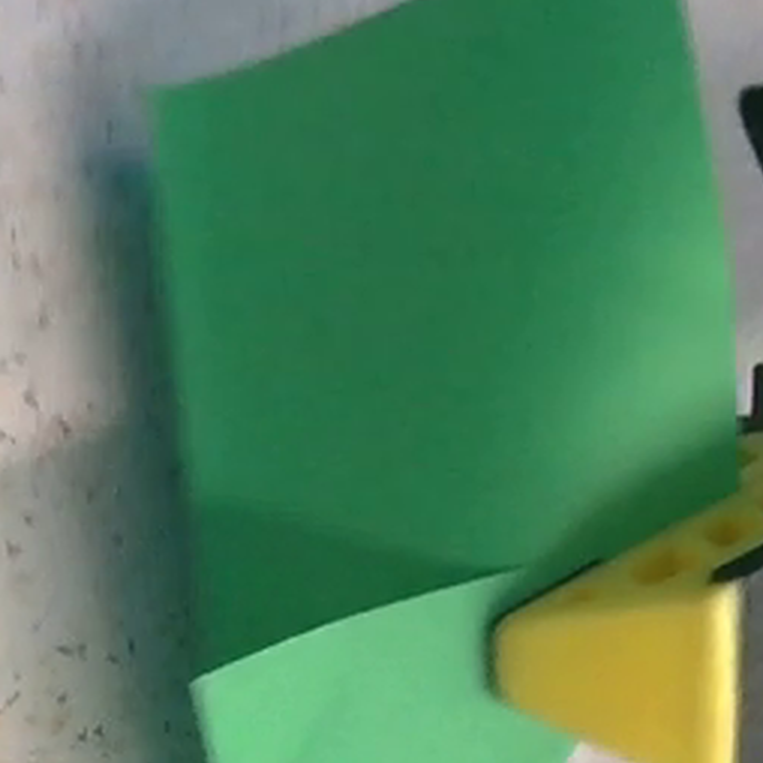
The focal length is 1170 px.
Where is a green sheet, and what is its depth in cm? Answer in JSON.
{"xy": [446, 280], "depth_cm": 19.6}
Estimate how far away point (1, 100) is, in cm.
23.5
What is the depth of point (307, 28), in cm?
30.2
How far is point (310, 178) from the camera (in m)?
0.207
